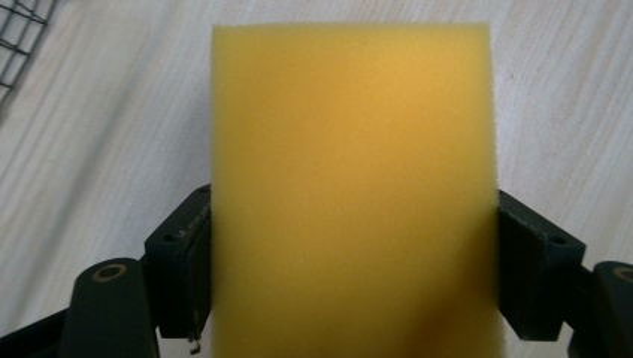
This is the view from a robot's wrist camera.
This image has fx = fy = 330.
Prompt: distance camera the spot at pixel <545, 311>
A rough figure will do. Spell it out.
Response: Seven centimetres

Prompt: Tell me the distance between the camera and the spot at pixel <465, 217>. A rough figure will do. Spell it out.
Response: Seven centimetres

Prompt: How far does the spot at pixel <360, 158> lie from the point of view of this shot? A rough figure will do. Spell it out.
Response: Seven centimetres

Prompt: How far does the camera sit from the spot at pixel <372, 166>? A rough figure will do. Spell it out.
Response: Seven centimetres

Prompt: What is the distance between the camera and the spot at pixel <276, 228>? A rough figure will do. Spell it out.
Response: Seven centimetres

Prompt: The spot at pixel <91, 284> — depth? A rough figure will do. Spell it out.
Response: Six centimetres

